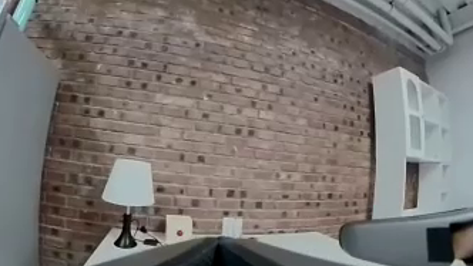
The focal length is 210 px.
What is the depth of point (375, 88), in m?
1.34
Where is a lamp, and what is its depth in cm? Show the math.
Pixel: (130, 185)
Endpoints: (108, 203), (153, 203)
Size in the image = 153 − 108 = 45 px
Actual size ≈ 15.9 cm
Distance = focal length × actual size ÷ size in the image = 210 × 15.9 ÷ 45 = 74.2 cm
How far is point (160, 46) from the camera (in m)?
1.06
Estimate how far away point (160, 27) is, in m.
1.06
